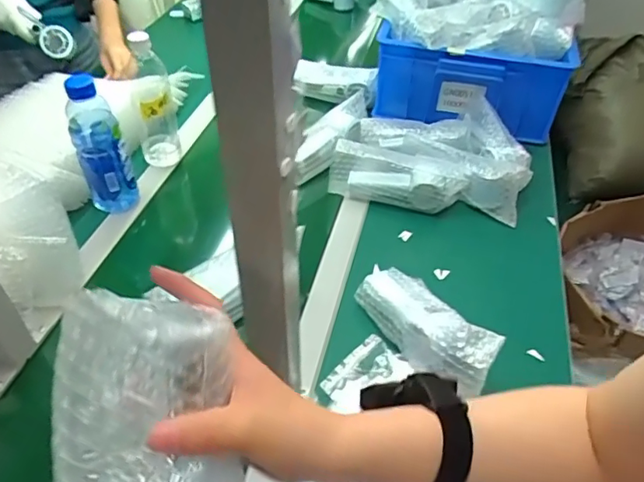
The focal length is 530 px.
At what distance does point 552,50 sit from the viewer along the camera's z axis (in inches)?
35.08

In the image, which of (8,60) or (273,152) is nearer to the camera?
(273,152)

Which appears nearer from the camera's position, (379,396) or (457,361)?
(379,396)

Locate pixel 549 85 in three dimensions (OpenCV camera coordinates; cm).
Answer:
(38.7, -26.4, 90.7)

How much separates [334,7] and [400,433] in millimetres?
1349

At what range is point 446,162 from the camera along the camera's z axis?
819 millimetres

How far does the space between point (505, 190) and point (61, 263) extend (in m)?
0.641

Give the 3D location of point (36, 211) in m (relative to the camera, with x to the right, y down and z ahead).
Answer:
(-0.353, -0.036, 0.659)

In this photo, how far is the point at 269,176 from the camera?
0.339 m

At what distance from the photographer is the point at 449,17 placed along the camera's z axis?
94.3 centimetres

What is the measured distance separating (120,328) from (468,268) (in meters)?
0.707

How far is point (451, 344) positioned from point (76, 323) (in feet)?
1.350

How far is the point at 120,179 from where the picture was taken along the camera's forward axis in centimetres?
80.7

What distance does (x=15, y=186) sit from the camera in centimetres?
67.6

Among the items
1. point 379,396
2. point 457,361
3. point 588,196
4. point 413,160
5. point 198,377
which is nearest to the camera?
point 198,377

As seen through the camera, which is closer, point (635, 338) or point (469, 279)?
point (469, 279)

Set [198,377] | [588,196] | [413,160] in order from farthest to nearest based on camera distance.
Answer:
[588,196] > [413,160] > [198,377]

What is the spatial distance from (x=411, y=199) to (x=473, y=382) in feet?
1.143

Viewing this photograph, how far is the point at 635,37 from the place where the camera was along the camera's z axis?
1.772 metres

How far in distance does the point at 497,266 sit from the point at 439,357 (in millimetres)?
343

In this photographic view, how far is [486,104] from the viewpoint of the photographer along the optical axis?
0.954 m

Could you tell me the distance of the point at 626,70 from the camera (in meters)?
1.768

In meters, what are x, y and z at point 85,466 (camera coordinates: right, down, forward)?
(-0.110, 0.105, 0.249)
